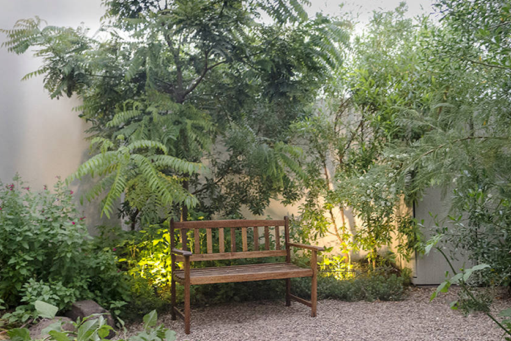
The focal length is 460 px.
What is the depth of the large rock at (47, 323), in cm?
280.1
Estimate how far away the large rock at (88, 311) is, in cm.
316.4
